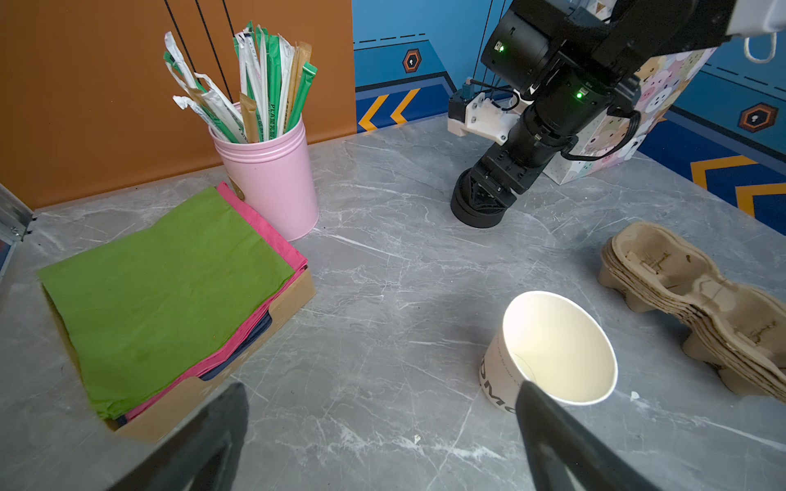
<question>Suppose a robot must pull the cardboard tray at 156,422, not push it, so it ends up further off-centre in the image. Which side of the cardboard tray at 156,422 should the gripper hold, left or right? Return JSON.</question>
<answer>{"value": "left"}</answer>
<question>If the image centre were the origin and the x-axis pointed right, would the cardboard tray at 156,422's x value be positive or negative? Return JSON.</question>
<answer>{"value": "negative"}</answer>
